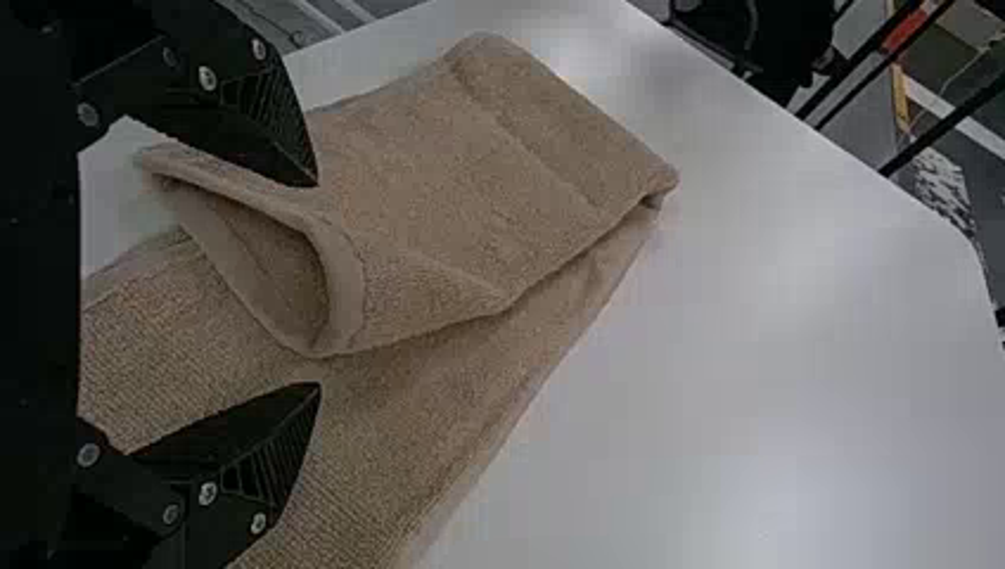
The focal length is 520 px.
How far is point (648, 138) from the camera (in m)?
0.439
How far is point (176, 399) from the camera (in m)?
0.185
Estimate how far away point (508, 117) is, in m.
0.362
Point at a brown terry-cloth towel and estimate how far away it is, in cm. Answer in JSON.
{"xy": [406, 285], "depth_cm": 22.0}
